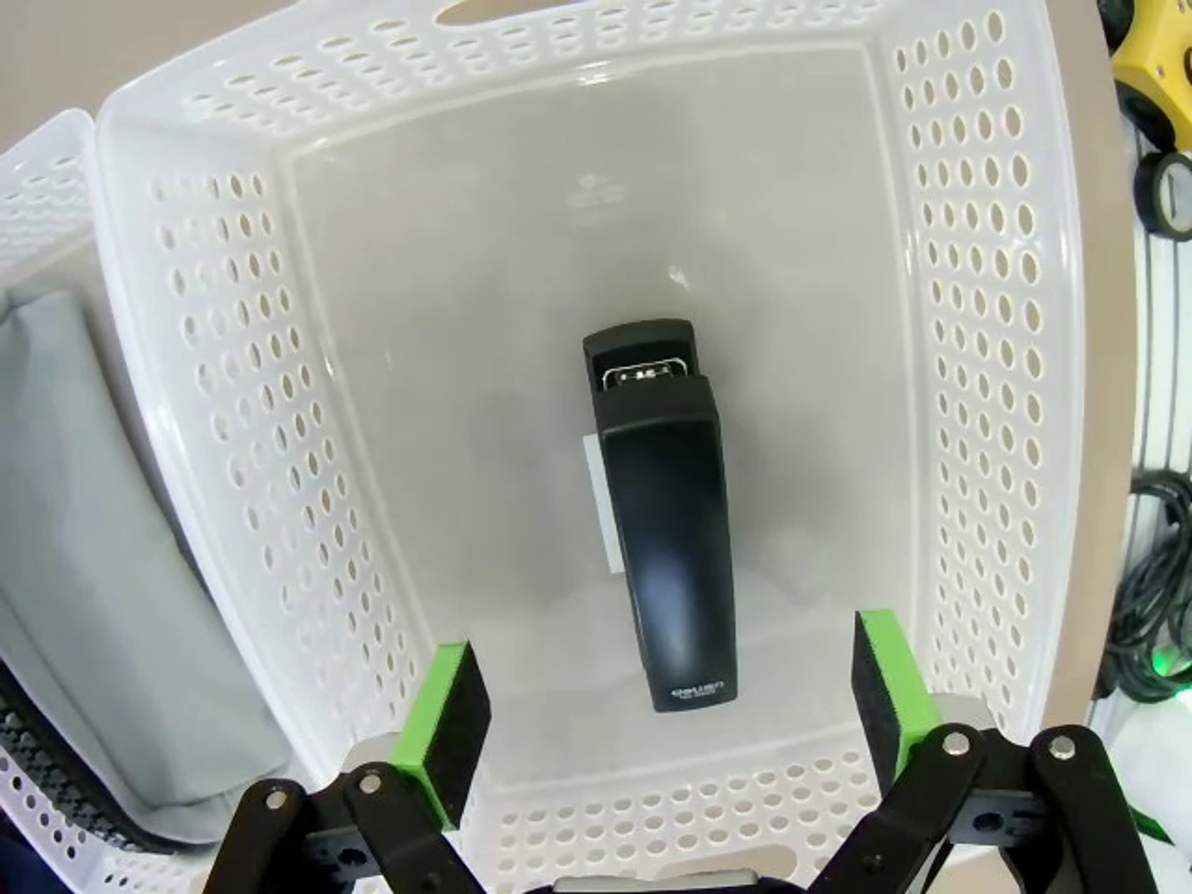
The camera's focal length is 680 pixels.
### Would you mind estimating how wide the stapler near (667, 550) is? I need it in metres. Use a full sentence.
Side to side, the width of the stapler near (667, 550) is about 0.027 m.

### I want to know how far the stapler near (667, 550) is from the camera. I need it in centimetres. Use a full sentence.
The estimated depth of the stapler near (667, 550) from the camera is 16.6 cm.

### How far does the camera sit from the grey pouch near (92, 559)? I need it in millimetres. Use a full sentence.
From the viewpoint of this photo, the grey pouch near (92, 559) is 181 mm away.

